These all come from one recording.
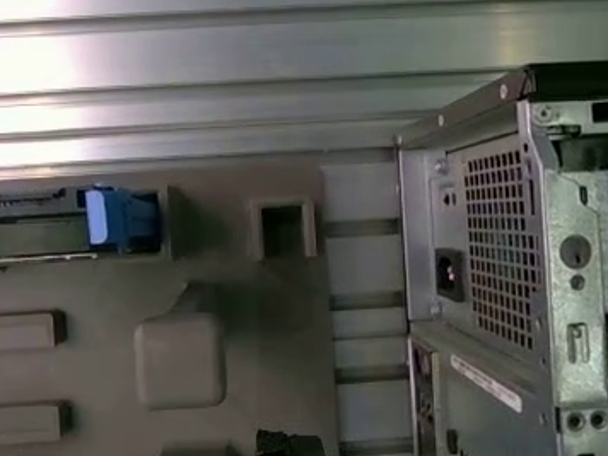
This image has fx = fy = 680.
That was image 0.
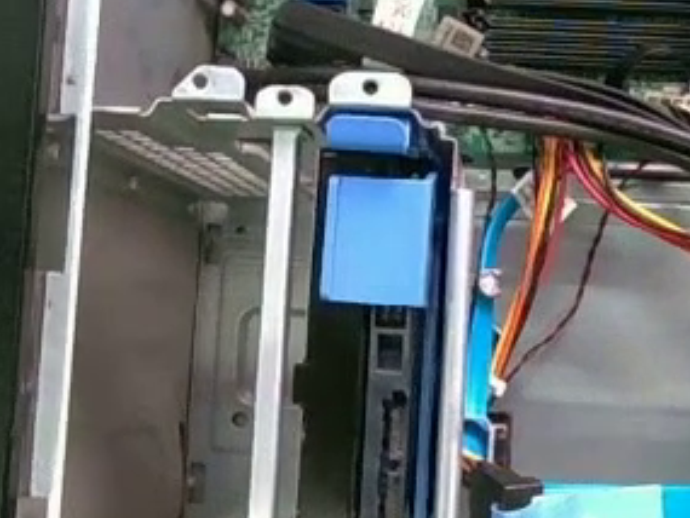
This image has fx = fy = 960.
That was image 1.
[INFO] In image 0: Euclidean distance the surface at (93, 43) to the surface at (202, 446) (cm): 22.5
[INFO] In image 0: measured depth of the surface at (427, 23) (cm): 37.7
